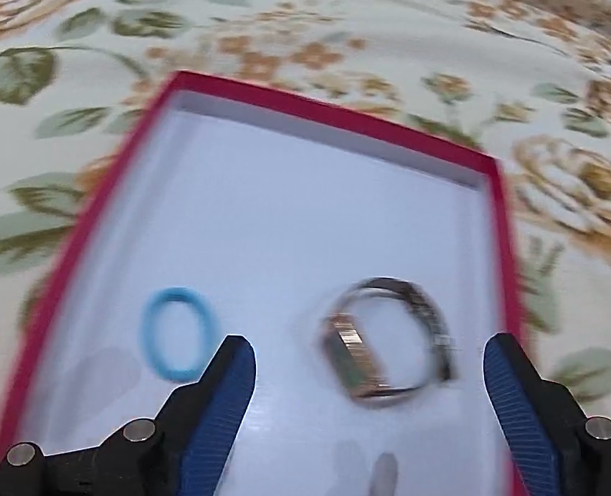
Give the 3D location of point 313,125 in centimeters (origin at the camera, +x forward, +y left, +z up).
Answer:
(26.0, -0.4, 7.4)

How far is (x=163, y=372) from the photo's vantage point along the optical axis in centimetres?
18.0

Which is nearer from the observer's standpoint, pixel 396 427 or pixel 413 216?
pixel 396 427

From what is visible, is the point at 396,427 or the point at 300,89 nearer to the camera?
the point at 396,427

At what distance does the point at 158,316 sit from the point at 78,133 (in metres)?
0.147

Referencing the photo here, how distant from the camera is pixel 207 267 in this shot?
212 millimetres

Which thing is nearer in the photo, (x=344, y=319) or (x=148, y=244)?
(x=344, y=319)

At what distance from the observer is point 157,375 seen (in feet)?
0.590

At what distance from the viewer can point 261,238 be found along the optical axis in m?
0.226

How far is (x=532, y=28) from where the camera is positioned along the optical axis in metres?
0.374

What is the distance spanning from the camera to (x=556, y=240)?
256 mm

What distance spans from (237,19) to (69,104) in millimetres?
148

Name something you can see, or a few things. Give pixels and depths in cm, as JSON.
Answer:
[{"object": "shallow red-rimmed white tray", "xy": [503, 241], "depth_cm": 23.0}]

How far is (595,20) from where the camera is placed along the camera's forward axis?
0.378 meters

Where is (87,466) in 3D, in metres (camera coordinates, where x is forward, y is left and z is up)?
(0.073, 0.045, -0.043)

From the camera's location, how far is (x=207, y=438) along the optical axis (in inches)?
3.30

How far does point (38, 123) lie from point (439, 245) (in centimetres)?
27.8
